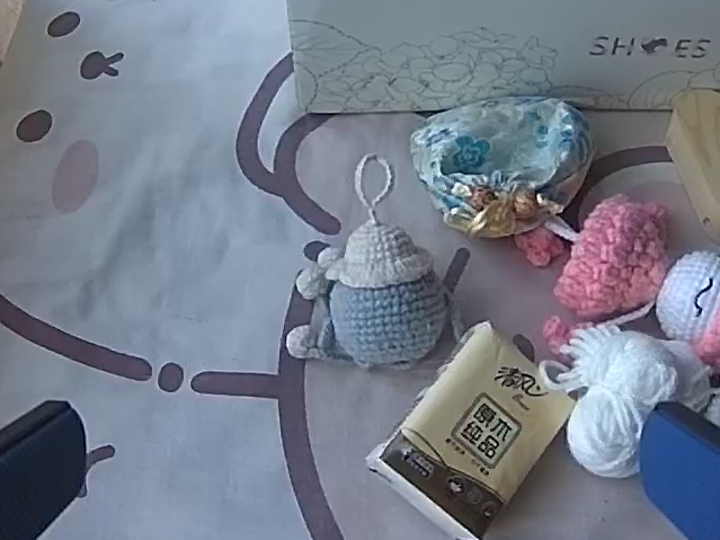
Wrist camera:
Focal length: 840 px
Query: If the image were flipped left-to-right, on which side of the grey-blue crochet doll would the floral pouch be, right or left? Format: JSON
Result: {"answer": "left"}
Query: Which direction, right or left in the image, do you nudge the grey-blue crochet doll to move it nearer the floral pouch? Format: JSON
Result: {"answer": "right"}
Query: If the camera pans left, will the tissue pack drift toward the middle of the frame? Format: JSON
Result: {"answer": "no"}
